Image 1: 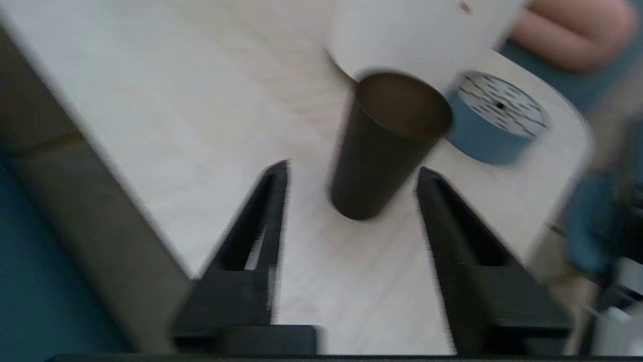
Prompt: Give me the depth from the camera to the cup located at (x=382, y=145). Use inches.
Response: 9 inches

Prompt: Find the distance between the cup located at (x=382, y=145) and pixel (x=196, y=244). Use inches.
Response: 7 inches

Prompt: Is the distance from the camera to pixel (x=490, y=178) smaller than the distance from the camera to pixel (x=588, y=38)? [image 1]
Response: yes

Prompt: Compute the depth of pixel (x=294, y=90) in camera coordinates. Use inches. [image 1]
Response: 17 inches

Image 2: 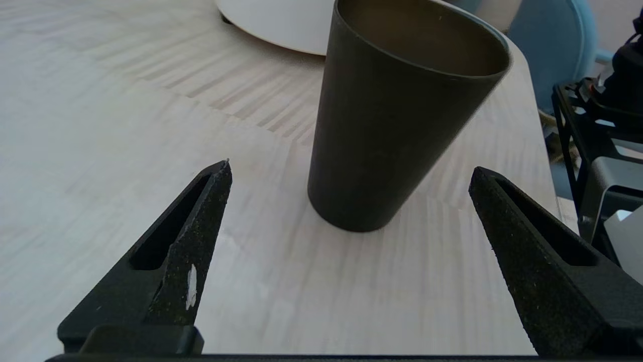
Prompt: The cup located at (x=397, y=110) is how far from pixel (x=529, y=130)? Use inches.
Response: 11 inches

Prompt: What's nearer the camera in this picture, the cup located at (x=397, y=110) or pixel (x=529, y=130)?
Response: the cup located at (x=397, y=110)

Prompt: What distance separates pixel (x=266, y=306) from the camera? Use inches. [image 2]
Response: 7 inches

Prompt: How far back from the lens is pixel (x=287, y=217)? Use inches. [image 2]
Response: 8 inches

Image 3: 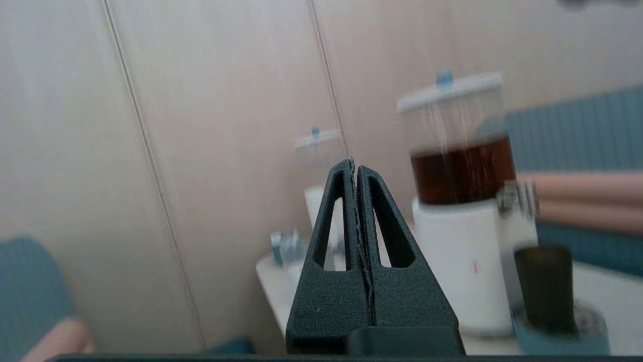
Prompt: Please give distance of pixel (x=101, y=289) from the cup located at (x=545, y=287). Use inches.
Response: 63 inches

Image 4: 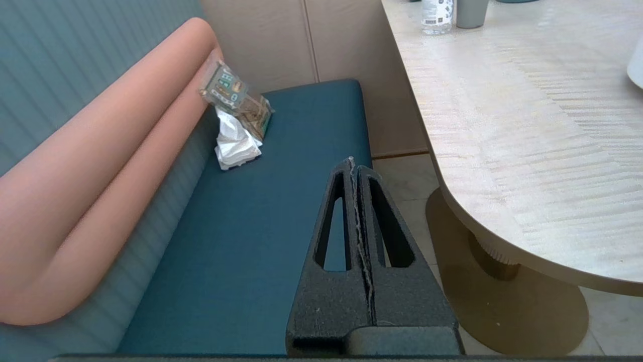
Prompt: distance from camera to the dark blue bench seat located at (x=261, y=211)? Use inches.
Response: 35 inches

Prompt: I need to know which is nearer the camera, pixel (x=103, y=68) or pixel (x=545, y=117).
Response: pixel (x=545, y=117)

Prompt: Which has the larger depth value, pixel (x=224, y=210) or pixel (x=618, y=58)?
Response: pixel (x=224, y=210)

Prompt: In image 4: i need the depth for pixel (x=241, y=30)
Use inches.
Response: 56 inches

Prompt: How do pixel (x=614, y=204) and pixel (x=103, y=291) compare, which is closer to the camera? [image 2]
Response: pixel (x=103, y=291)

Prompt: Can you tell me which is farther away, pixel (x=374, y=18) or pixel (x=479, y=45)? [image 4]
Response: pixel (x=374, y=18)

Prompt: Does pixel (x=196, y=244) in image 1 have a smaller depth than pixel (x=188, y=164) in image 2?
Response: no

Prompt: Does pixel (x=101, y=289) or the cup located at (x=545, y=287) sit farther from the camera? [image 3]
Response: pixel (x=101, y=289)

